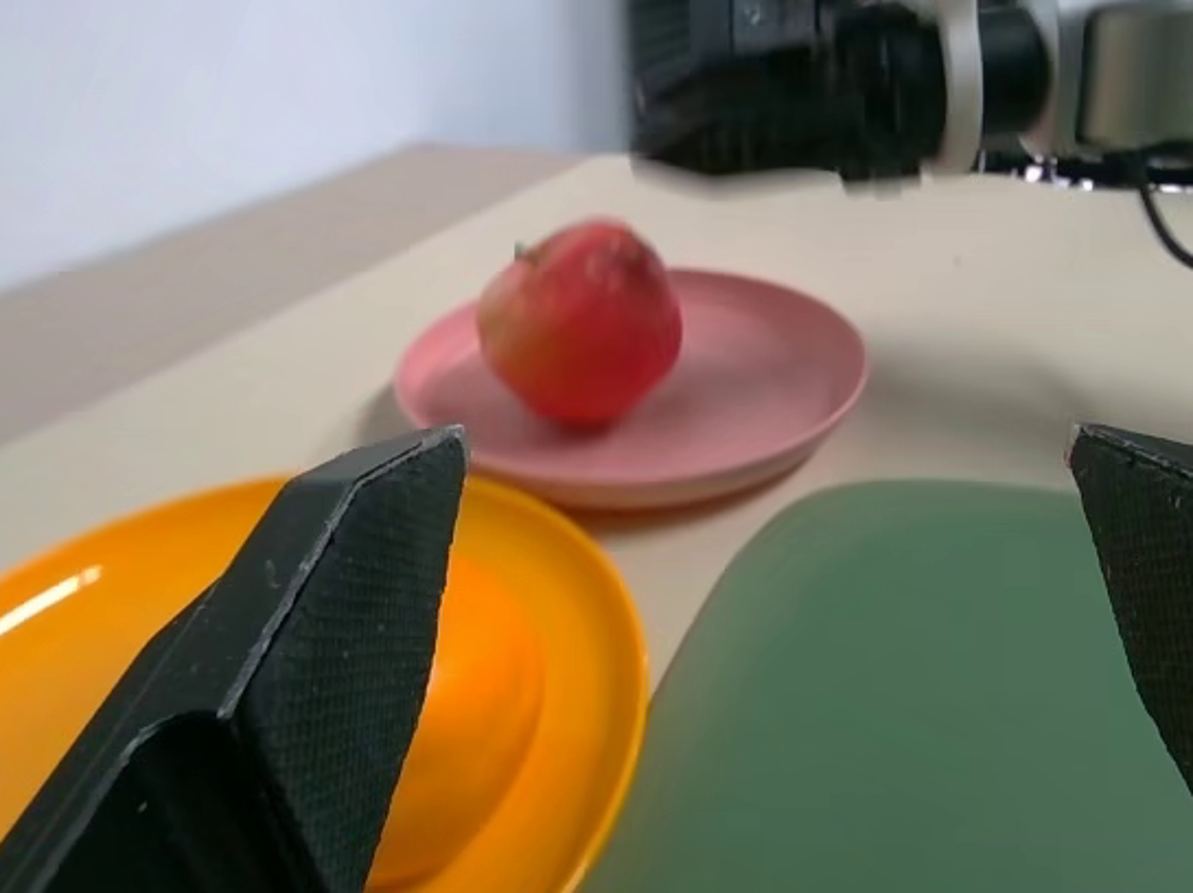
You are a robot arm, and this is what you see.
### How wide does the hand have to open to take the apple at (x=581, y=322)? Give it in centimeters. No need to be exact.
My estimate is 7 centimeters.

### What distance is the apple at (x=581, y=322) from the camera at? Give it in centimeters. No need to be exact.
Looks like 30 centimeters.

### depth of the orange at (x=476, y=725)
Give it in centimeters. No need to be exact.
About 18 centimeters.

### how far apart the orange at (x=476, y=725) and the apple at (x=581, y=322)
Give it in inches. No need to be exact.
Looks like 6 inches.

